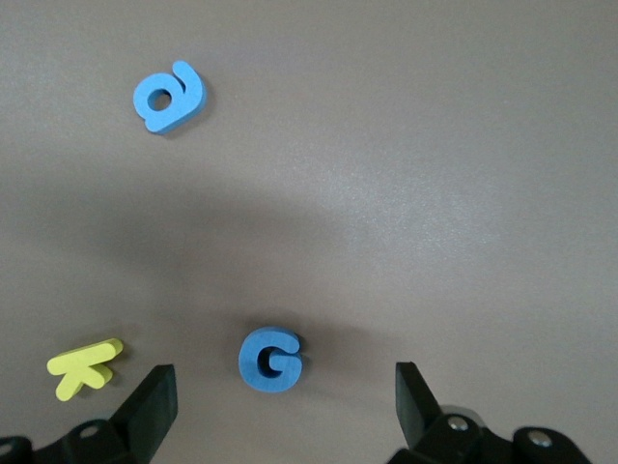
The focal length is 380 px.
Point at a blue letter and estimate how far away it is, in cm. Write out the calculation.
Location: (268, 358)
Endpoints: (270, 327), (270, 391)
Span in pixels = 391 − 327 = 64 px
True span ≈ 3.2 cm
Depth = focal length × true span / span in pixels = 380 × 3.2 / 64 = 19.0 cm
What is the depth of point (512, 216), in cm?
19.0
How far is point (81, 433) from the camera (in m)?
0.10
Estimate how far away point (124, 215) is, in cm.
18.1
